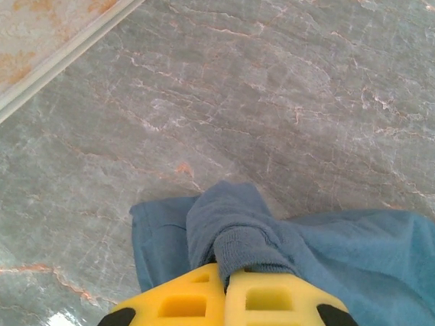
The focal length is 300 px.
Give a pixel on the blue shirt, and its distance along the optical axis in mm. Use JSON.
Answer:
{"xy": [348, 267], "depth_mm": 278}

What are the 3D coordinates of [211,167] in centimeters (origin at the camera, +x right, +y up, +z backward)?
(-0.6, -0.5, -31.6)

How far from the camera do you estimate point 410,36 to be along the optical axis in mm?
375

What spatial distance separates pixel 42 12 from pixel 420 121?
441 mm

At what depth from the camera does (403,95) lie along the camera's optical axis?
1.165ft

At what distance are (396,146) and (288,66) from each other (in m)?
0.155

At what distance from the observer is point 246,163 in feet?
1.049

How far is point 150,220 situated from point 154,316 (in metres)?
0.237

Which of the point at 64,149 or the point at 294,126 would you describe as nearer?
the point at 64,149

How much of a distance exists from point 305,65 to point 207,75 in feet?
0.384

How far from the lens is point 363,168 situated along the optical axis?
33.0 cm

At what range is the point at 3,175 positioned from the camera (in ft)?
0.975

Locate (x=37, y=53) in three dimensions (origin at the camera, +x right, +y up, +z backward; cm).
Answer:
(-19.9, 12.2, -33.2)

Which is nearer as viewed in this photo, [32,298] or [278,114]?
[32,298]

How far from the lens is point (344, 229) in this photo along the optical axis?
0.912ft

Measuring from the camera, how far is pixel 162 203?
30.0 cm

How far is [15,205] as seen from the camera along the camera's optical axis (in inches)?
11.49

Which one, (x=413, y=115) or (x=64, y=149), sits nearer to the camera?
(x=64, y=149)
